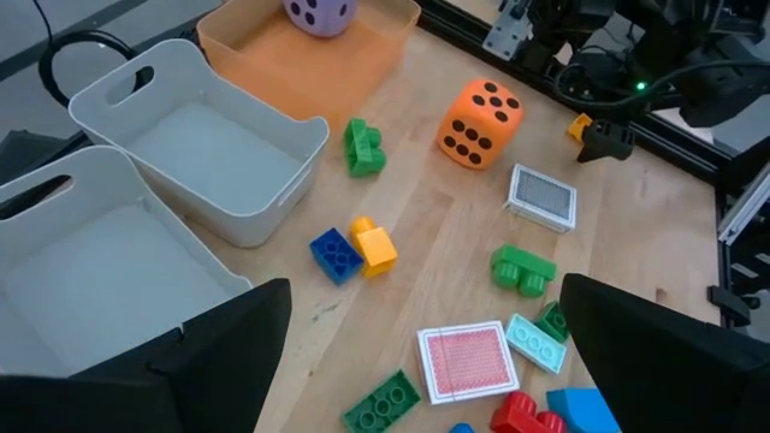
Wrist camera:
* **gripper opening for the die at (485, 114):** 3in.
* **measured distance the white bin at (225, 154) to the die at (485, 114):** 12in.
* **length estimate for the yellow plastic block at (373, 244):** 2in.
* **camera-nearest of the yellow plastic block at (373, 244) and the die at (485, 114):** The yellow plastic block.
